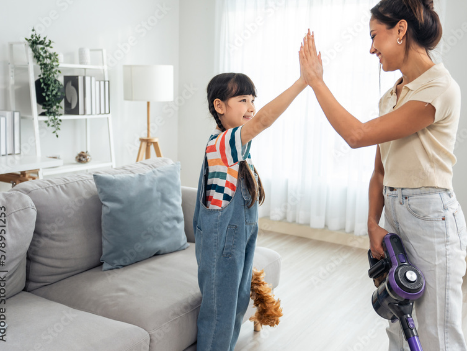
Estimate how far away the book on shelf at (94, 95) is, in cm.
349.8
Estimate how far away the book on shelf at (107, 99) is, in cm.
365.4
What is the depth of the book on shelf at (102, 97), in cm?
360.4
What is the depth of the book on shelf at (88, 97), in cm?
343.9
